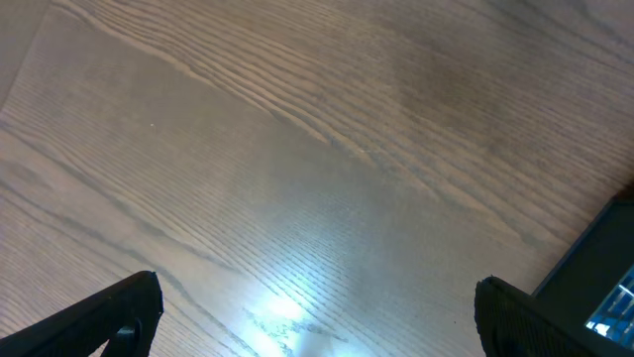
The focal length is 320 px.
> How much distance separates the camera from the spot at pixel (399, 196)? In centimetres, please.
34.7 cm
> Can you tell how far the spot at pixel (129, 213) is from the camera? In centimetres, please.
41.3 cm
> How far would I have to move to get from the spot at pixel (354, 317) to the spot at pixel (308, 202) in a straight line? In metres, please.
0.136 m
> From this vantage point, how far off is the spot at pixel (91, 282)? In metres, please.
0.421 m
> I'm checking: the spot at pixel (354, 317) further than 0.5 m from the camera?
no
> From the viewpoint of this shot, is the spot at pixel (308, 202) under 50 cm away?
yes
